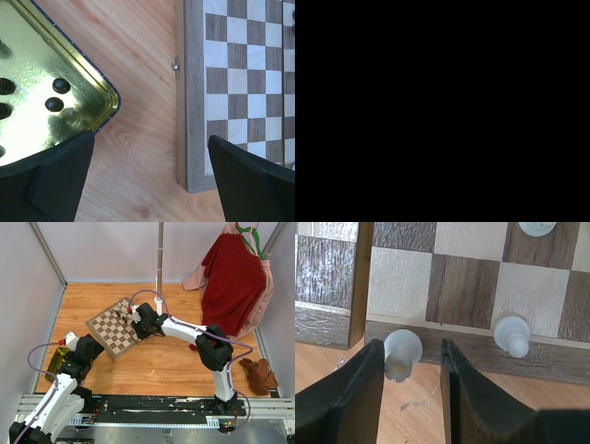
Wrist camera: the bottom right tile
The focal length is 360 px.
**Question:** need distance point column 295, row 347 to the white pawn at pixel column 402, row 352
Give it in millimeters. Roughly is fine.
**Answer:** 80 millimetres

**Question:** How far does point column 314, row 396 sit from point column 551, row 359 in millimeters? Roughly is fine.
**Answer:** 114 millimetres

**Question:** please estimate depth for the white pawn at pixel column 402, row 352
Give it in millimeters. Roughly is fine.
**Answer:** 159 millimetres

